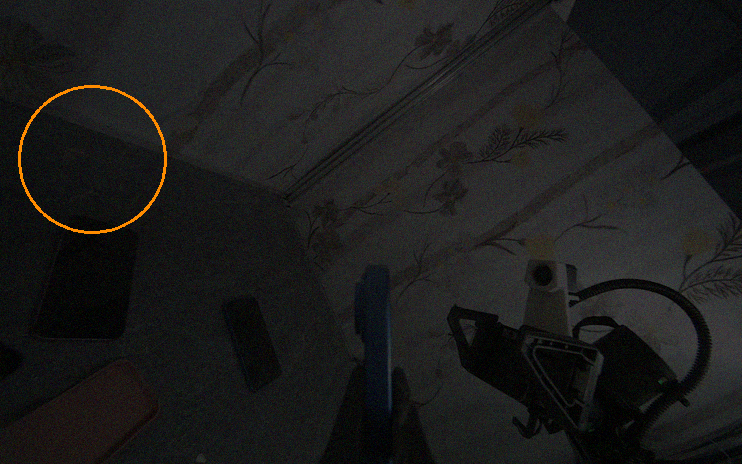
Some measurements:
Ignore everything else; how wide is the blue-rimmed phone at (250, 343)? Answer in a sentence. To grasp the blue-rimmed phone at (250, 343), the gripper must open about 6.4cm.
